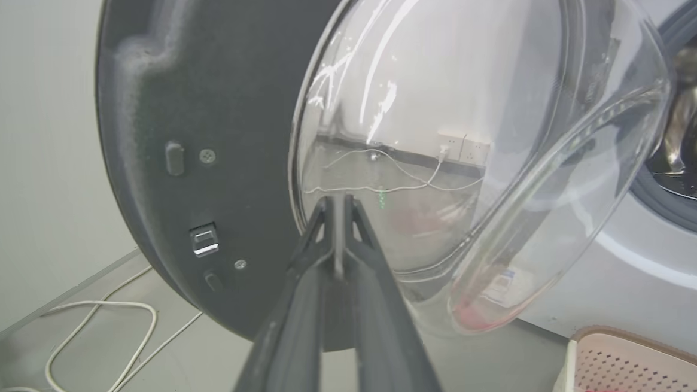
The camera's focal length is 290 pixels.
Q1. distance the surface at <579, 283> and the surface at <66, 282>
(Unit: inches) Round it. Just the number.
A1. 44

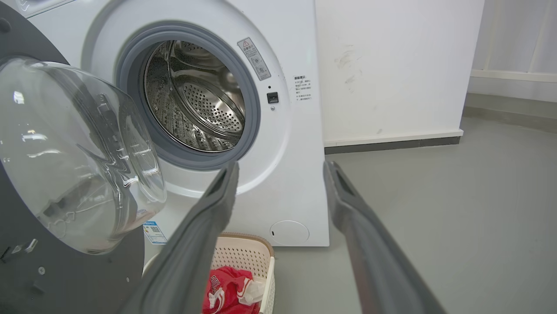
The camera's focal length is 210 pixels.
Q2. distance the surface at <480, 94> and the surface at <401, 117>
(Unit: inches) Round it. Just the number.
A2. 34

